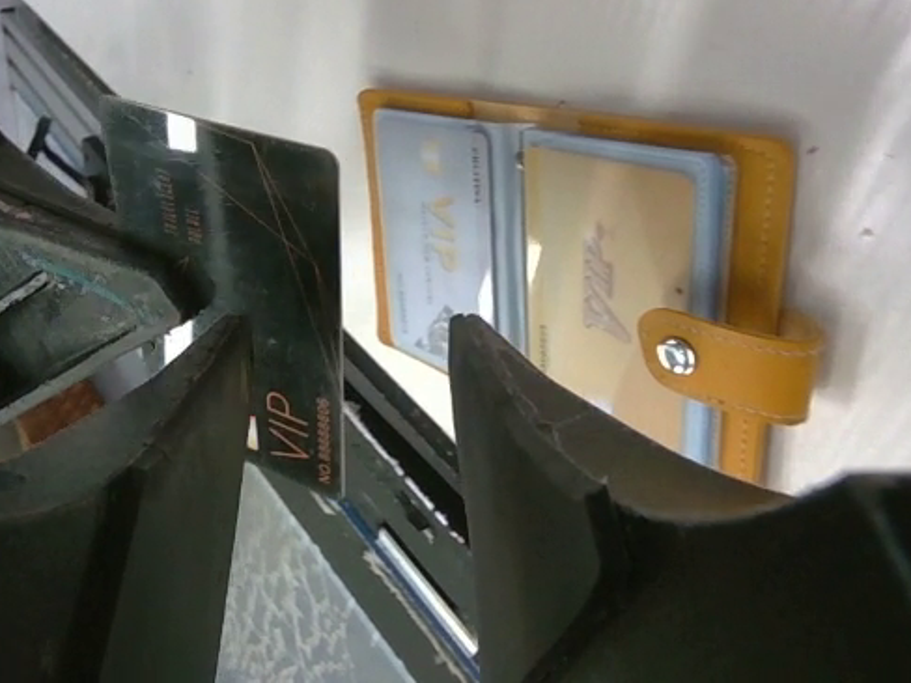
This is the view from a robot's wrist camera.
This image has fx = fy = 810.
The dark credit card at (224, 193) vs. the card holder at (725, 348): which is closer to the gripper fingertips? dark credit card
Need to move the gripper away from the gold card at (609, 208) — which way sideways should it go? left
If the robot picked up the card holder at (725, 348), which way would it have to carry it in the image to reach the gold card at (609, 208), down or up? up
